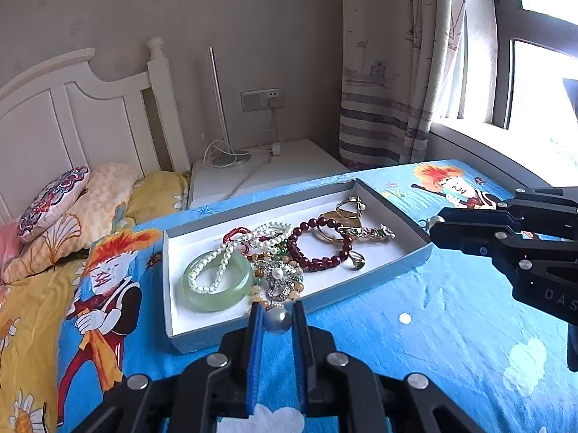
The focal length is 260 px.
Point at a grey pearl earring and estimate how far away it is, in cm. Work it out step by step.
Pixel: (277, 319)
Endpoints: (277, 306), (277, 335)
Apparent span = 335 - 306 = 29 px
Actual span ≈ 1.4 cm
Depth = focal length × actual span / apparent span = 260 × 1.4 / 29 = 12.6 cm
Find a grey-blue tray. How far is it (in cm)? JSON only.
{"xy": [413, 259], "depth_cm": 25.3}
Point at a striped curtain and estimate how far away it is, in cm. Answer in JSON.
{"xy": [384, 74], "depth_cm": 66.0}
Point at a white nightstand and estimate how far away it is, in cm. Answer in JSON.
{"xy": [270, 171], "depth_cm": 83.2}
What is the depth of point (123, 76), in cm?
71.5
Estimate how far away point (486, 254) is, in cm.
11.1
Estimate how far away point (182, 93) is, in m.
0.84
